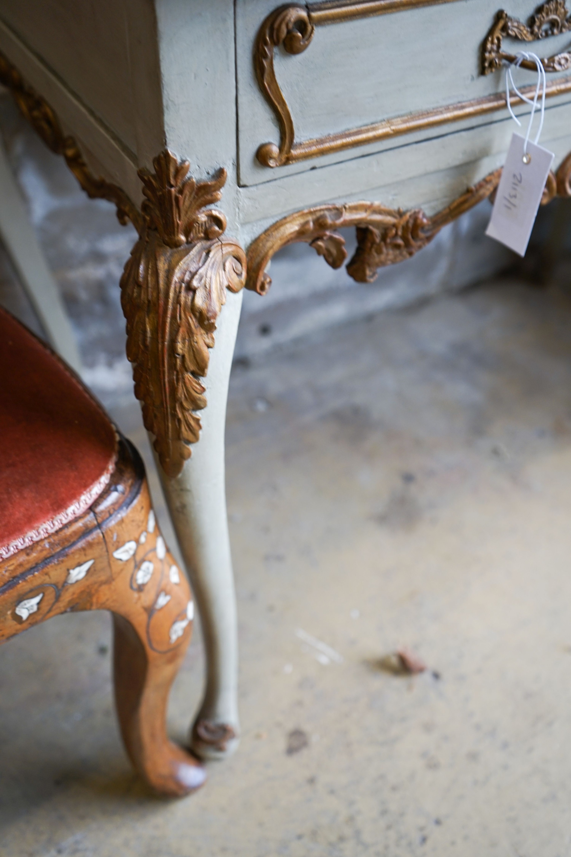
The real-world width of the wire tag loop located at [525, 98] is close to 3 centimeters.
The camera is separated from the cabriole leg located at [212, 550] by 85 centimeters.
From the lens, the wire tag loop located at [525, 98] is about 79 centimeters away.
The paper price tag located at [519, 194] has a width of 3 centimeters.
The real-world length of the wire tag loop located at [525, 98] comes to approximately 8 centimeters.
